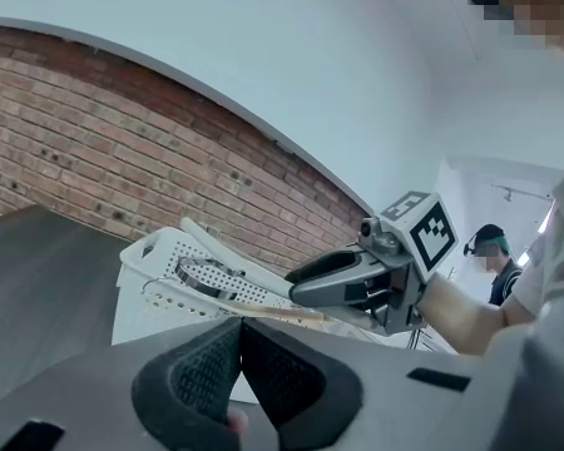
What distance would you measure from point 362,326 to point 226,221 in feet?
2.364

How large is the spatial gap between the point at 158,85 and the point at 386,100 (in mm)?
1247

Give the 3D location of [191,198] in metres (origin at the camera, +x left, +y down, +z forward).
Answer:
(0.376, -0.115, 0.724)

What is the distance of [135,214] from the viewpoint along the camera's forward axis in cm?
61.3

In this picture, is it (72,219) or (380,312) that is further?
(72,219)

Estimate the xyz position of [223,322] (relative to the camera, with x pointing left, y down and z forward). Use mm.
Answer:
(30, 54, 94)

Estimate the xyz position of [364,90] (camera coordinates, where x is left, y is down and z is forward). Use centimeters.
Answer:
(-48.1, -72.6, 91.0)

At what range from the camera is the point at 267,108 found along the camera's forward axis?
671 millimetres

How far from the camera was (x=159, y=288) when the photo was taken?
0.200 m

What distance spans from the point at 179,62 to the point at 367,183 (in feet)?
3.552

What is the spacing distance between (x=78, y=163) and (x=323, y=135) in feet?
3.445

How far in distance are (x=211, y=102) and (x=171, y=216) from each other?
1.682 feet

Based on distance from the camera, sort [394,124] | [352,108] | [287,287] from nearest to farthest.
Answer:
[287,287] < [352,108] < [394,124]

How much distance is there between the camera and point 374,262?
0.668ft

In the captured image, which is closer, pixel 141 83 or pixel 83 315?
pixel 83 315

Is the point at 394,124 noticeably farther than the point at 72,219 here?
Yes

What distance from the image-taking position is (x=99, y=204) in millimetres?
521

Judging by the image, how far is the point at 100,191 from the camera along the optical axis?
0.514m

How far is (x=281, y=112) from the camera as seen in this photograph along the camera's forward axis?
0.704 meters

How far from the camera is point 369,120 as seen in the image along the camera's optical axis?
0.975 m

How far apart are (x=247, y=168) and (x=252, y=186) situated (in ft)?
0.279

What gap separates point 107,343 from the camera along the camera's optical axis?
0.717 ft

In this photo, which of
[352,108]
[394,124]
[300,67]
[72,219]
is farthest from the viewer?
[394,124]
